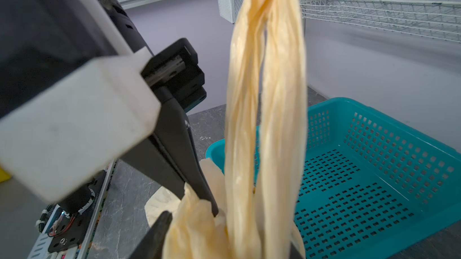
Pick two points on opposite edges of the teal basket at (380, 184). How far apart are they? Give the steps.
Actual size: about 28.9 cm
Edge pixels: (334, 98), (411, 245)
Size in the image = sqrt((411 - 334)^2 + (245 - 98)^2) = 166 px
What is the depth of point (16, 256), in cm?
41.4
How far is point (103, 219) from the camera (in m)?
0.444
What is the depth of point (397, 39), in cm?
40.7
